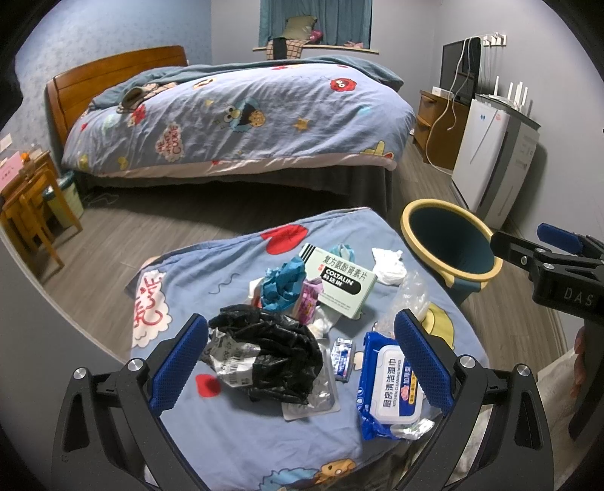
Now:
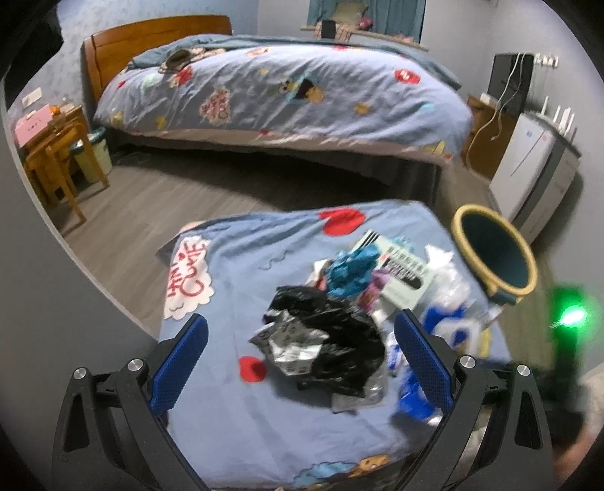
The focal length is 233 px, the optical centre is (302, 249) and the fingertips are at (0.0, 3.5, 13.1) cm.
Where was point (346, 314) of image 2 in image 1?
[271, 326]
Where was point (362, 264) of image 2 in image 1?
[290, 277]
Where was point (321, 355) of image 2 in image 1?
[255, 366]
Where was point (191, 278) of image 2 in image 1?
[151, 309]
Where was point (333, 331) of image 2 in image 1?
[262, 343]
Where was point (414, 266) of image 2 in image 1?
[351, 271]
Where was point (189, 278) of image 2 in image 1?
[149, 309]
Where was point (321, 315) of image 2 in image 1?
[248, 329]
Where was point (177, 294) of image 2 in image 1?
[140, 324]
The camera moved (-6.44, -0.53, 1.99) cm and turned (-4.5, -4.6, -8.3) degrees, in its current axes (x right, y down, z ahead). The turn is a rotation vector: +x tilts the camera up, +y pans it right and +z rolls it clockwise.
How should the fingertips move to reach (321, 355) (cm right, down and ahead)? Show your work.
In image 1: (255, 366)
Lens distortion: too large to triangulate
Estimated depth ≈ 21.1 cm
Right of the camera ≈ 1.9 cm
Down from the camera ≈ 10.3 cm
From the fingertips = (right, down, depth) - fingertips = (1.9, 10.3, 21.1) - (0.0, 3.5, 13.1) = (1.9, 6.8, 8.0) cm
Is that point where the fingertips would close? no
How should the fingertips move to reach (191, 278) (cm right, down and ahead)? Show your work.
In image 1: (151, 309)
Lens distortion: too large to triangulate
Estimated depth ≈ 31.0 cm
Right of the camera ≈ -16.1 cm
Down from the camera ≈ 4.2 cm
From the fingertips = (right, down, depth) - fingertips = (-16.1, 4.2, 31.0) - (0.0, 3.5, 13.1) = (-16.1, 0.7, 17.9) cm
Is that point where the fingertips would close? no
